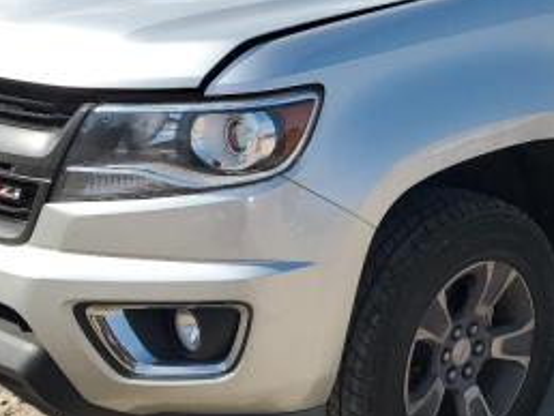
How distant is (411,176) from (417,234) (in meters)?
0.18

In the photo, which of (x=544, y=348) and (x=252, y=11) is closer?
(x=252, y=11)

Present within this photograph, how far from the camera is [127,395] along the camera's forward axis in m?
2.62

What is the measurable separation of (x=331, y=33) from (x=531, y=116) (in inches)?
26.6

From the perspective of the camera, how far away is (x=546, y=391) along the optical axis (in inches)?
134

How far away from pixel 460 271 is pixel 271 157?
694 mm

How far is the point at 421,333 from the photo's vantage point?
291cm

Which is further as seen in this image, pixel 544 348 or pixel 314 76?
pixel 544 348

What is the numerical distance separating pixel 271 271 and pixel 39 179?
577 mm

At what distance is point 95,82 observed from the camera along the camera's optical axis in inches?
98.5

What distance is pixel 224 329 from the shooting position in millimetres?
2544

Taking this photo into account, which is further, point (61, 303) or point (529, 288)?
point (529, 288)

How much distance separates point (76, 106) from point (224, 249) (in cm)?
48

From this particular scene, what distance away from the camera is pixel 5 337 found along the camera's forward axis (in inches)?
106

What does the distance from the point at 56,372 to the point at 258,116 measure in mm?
754

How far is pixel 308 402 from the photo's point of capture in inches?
104

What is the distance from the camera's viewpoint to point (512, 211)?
2989 millimetres

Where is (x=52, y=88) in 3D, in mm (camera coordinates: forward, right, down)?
(2567, -505, -273)

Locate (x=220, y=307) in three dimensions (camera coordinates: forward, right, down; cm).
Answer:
(250, -12, 22)

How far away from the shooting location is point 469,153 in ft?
9.18

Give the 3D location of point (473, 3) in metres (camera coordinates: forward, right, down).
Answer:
(2.89, 0.53, -0.55)
